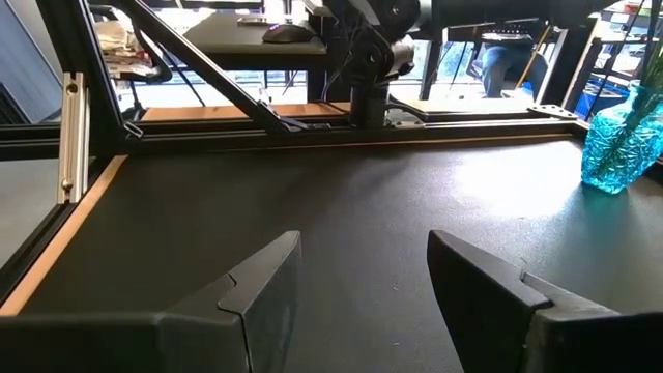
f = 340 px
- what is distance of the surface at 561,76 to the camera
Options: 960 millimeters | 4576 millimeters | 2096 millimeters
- 2096 millimeters
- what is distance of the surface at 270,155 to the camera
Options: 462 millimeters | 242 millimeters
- 462 millimeters
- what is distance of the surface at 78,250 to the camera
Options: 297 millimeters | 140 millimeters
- 297 millimeters
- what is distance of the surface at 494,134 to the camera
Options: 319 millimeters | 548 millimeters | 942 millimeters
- 548 millimeters
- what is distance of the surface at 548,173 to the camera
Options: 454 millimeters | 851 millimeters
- 454 millimeters
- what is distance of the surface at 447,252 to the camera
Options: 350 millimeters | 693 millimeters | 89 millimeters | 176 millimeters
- 89 millimeters
